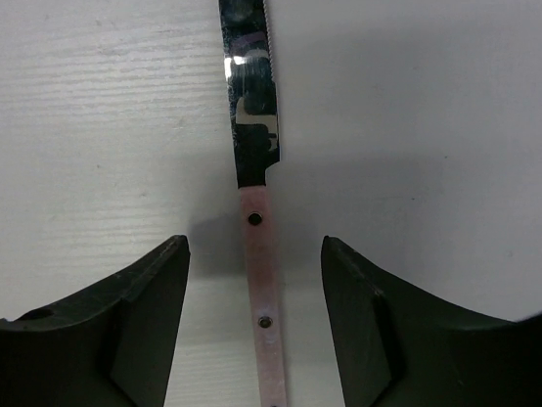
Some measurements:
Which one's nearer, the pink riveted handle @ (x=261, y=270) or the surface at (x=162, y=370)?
The surface at (x=162, y=370)
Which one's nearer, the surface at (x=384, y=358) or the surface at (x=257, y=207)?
The surface at (x=384, y=358)
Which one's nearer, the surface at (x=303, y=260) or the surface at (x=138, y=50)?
The surface at (x=138, y=50)
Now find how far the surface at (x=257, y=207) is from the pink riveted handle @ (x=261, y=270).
2.7 cm
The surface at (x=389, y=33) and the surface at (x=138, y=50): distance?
9.0 cm
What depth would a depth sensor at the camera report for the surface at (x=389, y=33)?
13.6 cm
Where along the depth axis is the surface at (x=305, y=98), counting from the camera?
14.2 cm
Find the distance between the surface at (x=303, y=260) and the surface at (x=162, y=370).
7.1 cm
